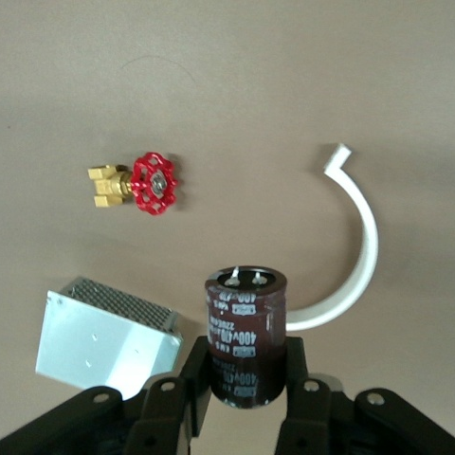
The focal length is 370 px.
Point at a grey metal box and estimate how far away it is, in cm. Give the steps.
Position in the image: (108, 339)
Opposite edges: (43, 320), (174, 363)
Apparent size = √((174 − 43)² + (363 − 320)²) = 138 px
True size ≈ 13.0 cm
Distance from the camera = focal length × true size ÷ apparent size = 370 × 13.0 ÷ 138 = 34.9 cm
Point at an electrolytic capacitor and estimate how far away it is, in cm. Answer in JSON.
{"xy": [245, 334], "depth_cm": 12.2}
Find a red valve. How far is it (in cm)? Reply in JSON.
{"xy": [144, 183], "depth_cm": 28.9}
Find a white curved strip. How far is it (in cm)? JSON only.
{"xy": [370, 250], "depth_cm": 31.2}
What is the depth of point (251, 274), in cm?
13.9
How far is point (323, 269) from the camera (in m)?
0.348
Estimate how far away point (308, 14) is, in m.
0.284
